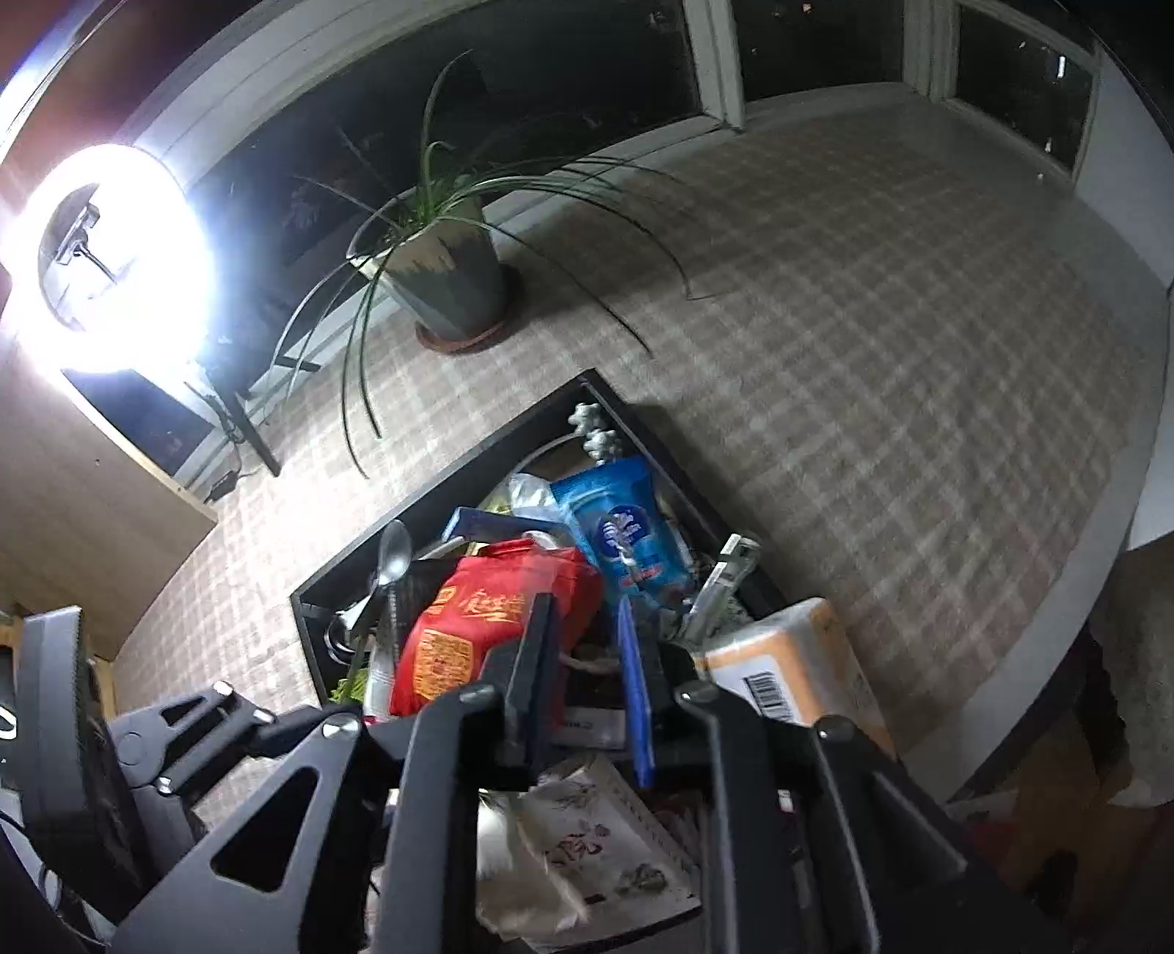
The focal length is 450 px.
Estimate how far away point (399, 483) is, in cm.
37.5
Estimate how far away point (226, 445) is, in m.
0.482
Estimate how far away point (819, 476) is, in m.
0.295
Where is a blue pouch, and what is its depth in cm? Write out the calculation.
Pixel: (617, 492)
Edges: (595, 468), (644, 594)
Span in pixels = sqrt((644 - 595)^2 + (594 - 468)^2) = 135 px
Physical span: about 8.4 cm
Distance from the camera = focal length * physical span / span in pixels = 450 * 8.4 / 135 = 28.0 cm
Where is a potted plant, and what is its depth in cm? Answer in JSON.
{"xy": [425, 246], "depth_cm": 32.4}
